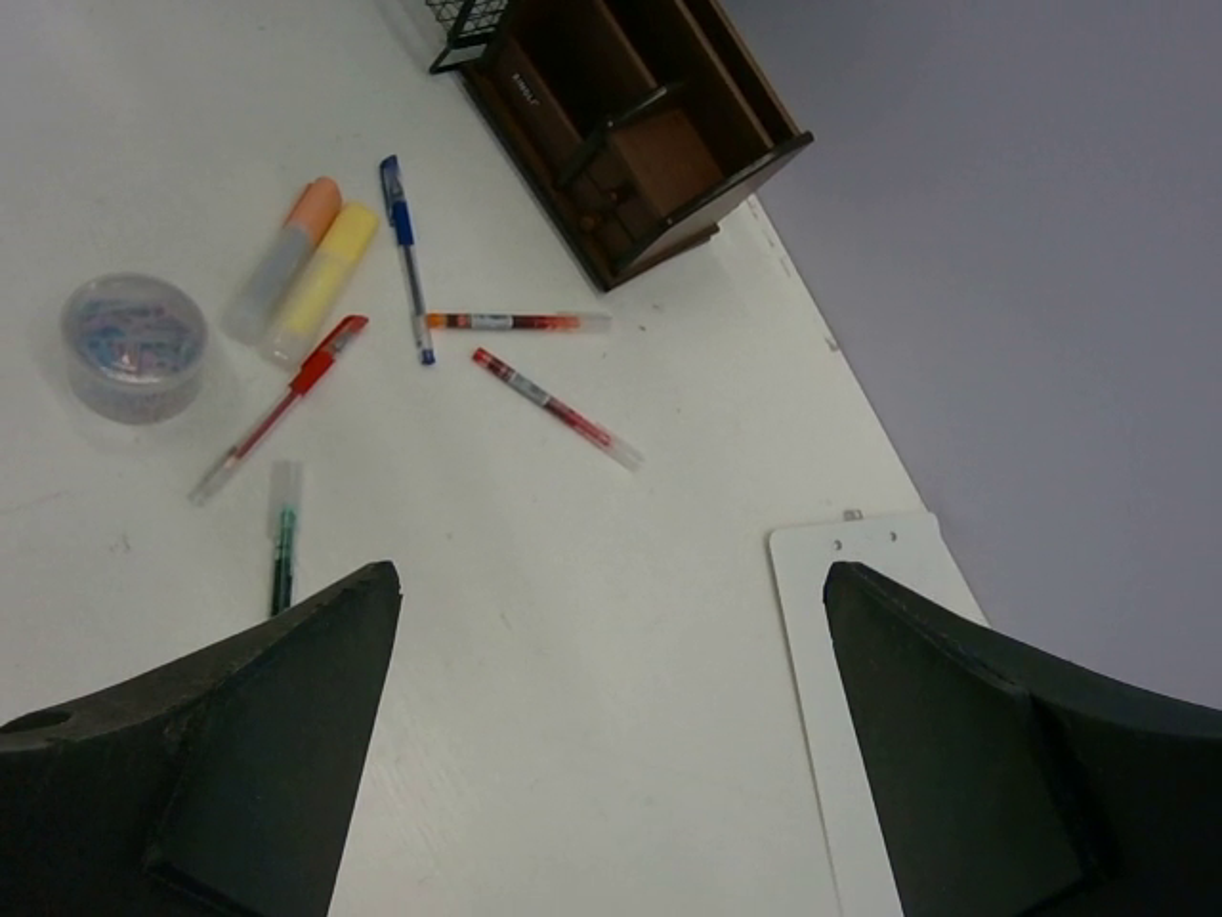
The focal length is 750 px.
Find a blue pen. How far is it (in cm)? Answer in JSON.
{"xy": [392, 180], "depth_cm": 49.9}
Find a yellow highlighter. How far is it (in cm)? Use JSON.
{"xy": [316, 291], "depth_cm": 44.3}
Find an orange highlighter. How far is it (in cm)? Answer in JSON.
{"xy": [249, 319], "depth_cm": 42.4}
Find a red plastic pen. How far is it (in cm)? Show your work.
Position in the image: (319, 362)
Opposite edges: (194, 503), (360, 316)
Apparent size = √((360 − 194)² + (503 − 316)²) = 250 px
Actual size ≈ 14.5 cm
Distance = focal length × actual size ÷ apparent size = 750 × 14.5 ÷ 250 = 43.5 cm
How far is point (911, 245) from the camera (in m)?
0.626
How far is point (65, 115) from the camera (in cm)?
40.9
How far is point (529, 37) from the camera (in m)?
0.534
